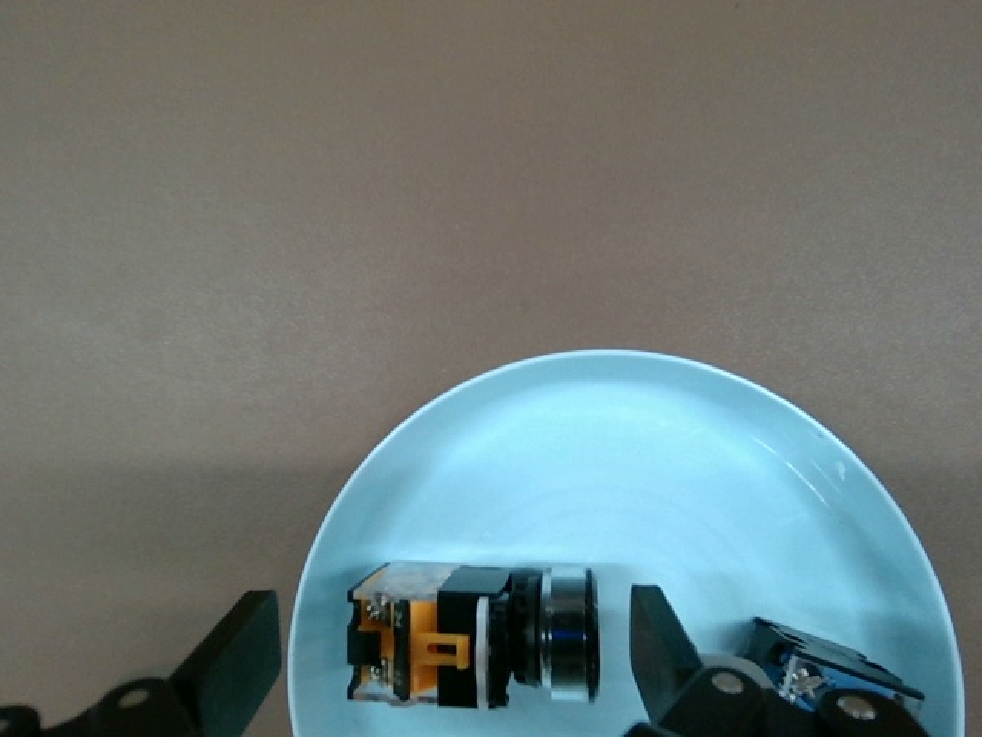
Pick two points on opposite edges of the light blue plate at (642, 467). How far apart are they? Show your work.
Real size ~ 16.8 cm
Edges: (315, 543), (918, 543)
Apparent size = 918 - 315 = 603 px
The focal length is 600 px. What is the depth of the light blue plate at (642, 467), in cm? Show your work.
Depth = focal length * real size / apparent size = 600 * 16.8 / 603 = 16.7 cm
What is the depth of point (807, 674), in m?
0.15
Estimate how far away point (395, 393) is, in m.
0.19
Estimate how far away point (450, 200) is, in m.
0.20
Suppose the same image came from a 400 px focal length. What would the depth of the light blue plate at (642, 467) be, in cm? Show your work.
Depth = focal length * real size / apparent size = 400 * 16.8 / 603 = 11.1 cm
